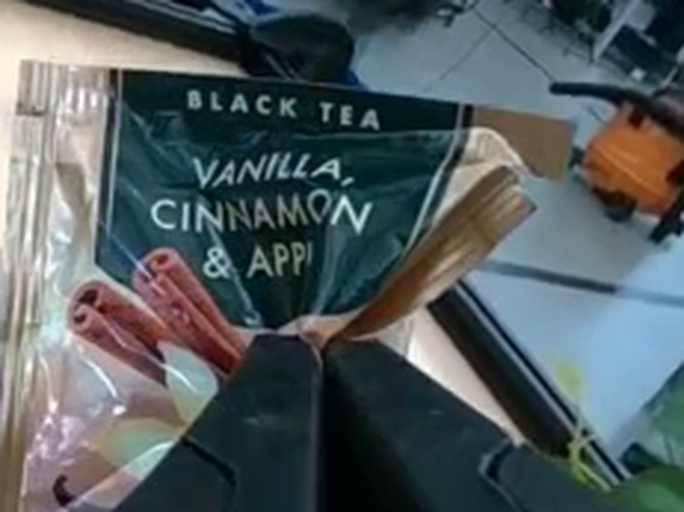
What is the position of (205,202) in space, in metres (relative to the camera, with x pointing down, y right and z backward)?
(-0.007, -0.017, -0.119)

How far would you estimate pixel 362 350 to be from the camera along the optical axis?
0.098m

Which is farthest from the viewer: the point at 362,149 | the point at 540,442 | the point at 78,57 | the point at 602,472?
the point at 78,57

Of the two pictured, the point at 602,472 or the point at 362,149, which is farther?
the point at 602,472

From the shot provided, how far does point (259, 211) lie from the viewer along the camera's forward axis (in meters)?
0.119

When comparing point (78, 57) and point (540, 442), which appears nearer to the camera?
point (540, 442)

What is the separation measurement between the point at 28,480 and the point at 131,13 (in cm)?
49.6

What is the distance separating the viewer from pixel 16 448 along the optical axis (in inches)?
4.45

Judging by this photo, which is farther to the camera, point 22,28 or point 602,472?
point 22,28

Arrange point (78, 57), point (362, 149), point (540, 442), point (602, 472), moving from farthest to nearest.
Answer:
point (78, 57) > point (540, 442) > point (602, 472) > point (362, 149)

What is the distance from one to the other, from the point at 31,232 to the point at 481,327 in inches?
14.77

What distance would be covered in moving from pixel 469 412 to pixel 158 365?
0.046 meters

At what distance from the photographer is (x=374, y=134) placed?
0.403 feet

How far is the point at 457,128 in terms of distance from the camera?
4.94 inches

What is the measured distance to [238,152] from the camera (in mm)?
120

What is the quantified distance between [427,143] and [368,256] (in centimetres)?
1.7

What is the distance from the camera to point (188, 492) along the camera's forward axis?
0.217 feet

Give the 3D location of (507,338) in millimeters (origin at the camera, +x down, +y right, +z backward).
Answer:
(39, 78, -479)

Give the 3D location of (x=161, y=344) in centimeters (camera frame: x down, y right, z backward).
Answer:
(1.1, -2.2, -11.6)

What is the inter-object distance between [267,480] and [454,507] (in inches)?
0.51

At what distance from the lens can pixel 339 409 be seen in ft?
0.291

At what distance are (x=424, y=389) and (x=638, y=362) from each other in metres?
2.960

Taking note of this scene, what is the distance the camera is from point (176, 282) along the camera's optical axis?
11.7 centimetres
